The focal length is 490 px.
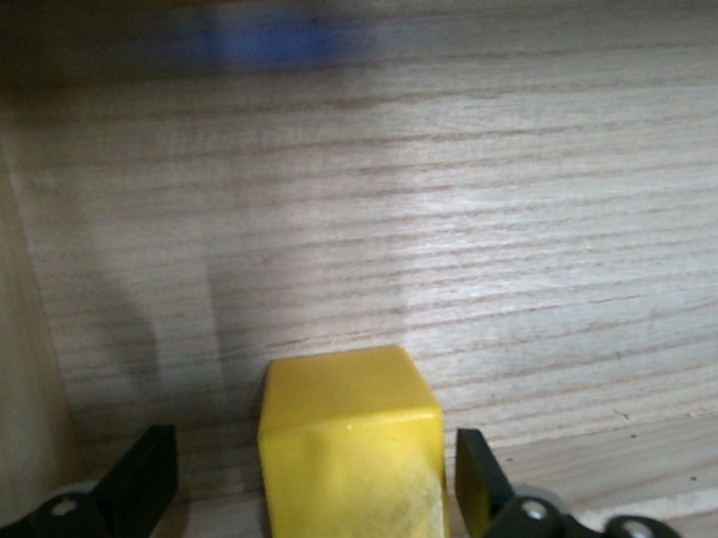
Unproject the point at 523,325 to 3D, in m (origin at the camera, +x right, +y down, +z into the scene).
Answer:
(0.062, 0.021, 0.182)

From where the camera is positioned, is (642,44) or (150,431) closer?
(150,431)

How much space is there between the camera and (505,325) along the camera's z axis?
0.595 feet

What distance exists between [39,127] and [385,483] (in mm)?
150

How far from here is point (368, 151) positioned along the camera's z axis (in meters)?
0.16

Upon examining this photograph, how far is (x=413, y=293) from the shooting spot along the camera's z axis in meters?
0.17

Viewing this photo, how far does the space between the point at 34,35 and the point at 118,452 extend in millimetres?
141

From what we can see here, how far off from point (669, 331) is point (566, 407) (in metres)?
0.05

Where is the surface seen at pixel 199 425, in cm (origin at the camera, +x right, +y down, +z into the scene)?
(-5.8, 5.6, 17.4)

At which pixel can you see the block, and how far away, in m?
[350,457], 0.131 m

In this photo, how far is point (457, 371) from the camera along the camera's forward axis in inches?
7.19

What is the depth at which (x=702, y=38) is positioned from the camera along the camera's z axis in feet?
0.56

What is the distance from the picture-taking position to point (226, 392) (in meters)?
0.17

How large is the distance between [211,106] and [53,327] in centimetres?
9.2

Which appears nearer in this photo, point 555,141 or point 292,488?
point 292,488

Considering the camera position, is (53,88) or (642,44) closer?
(53,88)

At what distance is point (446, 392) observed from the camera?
0.18 metres

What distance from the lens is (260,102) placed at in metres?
0.16
